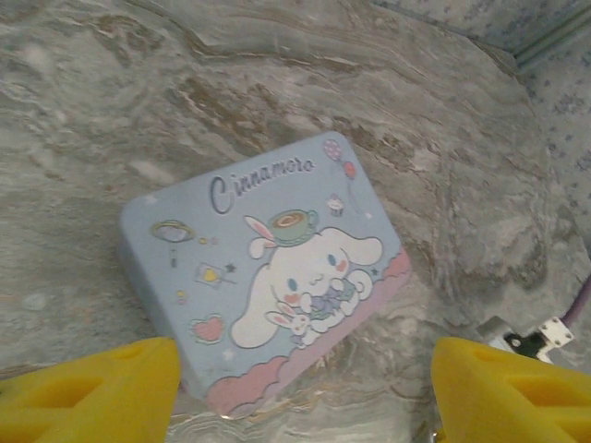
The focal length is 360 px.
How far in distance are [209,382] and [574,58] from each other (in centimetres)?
78.2

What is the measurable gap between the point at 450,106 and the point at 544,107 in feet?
0.976

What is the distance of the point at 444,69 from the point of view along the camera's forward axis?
52.2 cm

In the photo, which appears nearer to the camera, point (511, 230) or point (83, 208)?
point (83, 208)

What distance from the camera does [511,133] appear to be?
22.69 inches

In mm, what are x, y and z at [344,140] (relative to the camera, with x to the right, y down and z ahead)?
(39, -61, 272)

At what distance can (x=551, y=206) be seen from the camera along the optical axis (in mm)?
579

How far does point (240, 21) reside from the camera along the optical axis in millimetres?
351

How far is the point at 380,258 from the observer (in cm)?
26.1

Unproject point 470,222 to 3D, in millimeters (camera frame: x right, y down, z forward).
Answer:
(225, 2, 458)

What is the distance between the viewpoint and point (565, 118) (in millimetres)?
638

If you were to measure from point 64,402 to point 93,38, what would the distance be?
0.967 ft

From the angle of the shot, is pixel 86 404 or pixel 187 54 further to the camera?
pixel 187 54

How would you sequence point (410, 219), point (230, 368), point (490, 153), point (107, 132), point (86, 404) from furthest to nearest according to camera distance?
1. point (490, 153)
2. point (410, 219)
3. point (107, 132)
4. point (230, 368)
5. point (86, 404)

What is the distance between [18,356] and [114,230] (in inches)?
3.55

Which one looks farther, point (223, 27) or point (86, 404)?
point (223, 27)

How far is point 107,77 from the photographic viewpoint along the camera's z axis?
27.3 centimetres

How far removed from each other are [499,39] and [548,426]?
0.774 meters

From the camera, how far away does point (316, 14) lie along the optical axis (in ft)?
1.346

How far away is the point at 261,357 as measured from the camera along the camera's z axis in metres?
0.199

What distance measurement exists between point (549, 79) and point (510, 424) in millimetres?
795

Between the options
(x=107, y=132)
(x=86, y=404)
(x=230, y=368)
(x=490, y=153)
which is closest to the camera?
(x=86, y=404)

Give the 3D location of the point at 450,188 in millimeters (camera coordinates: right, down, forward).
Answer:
(198, -42, 456)
